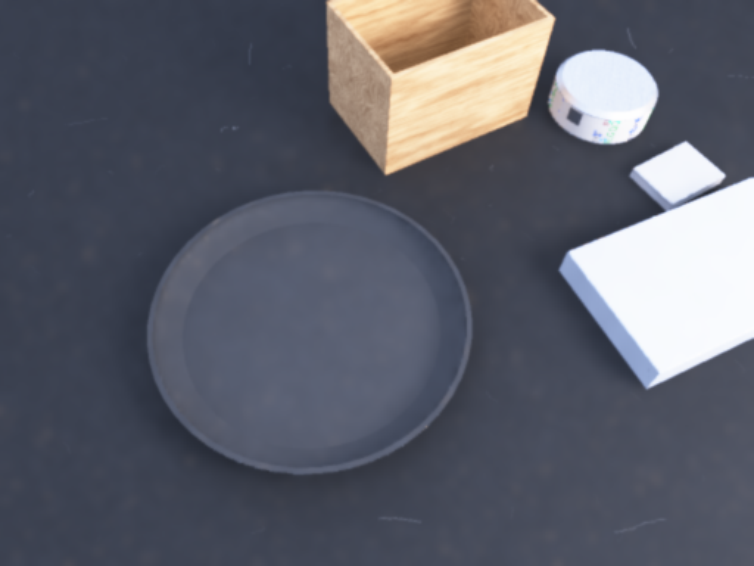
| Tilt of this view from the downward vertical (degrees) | 33 |
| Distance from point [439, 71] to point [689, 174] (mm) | 225 |
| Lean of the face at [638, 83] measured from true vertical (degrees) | 90 |
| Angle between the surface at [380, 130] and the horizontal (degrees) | 90 |
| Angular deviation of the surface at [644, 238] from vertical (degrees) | 90 |
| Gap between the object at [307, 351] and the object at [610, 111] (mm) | 174 |
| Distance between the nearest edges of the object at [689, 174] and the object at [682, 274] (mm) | 11 |
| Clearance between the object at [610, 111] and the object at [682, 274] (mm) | 86 |
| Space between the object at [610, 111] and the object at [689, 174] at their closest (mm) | 29 |
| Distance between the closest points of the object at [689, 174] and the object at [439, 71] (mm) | 103 |
